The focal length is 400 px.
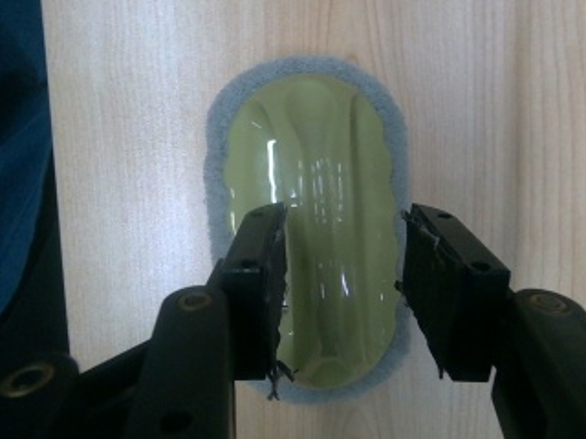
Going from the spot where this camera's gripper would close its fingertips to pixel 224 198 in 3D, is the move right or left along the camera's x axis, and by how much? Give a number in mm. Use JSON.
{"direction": "left", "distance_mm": 39}

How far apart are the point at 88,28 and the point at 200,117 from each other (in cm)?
5.7

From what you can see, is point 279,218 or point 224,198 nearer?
point 279,218

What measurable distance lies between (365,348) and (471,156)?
9.7 cm

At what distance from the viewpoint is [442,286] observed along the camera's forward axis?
0.270 feet

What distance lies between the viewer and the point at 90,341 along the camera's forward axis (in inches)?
7.01

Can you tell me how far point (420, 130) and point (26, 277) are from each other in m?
0.220

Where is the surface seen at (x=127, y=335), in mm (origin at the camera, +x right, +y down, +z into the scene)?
(-73, 51, 178)

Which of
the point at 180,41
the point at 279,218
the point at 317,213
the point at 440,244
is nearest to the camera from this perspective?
the point at 440,244

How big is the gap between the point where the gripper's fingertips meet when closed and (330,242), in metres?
0.026

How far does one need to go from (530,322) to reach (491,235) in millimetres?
124

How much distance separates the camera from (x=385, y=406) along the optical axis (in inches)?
7.28

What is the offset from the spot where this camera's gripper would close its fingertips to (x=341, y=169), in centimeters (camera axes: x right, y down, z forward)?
(0.4, -2.4, 2.5)

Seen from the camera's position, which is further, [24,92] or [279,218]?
[24,92]

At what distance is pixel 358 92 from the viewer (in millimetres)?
140

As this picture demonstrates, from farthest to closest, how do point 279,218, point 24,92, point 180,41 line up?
point 24,92 > point 180,41 > point 279,218

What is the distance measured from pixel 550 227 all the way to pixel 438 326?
0.131 m

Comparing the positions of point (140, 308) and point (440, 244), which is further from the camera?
point (140, 308)

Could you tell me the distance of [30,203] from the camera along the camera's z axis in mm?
218

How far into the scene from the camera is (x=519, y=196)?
17.7 centimetres

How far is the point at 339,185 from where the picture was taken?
0.450 feet

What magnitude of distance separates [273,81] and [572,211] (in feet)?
0.485

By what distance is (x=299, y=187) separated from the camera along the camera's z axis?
0.449ft

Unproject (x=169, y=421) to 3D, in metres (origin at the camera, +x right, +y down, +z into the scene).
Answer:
(-0.015, 0.025, 0.050)

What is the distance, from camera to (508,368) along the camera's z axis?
71 mm

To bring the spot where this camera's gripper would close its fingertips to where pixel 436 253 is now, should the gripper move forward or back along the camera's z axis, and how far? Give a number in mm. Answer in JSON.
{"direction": "back", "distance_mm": 26}

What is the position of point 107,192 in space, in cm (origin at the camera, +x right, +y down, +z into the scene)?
(-7.9, -1.1, 17.2)
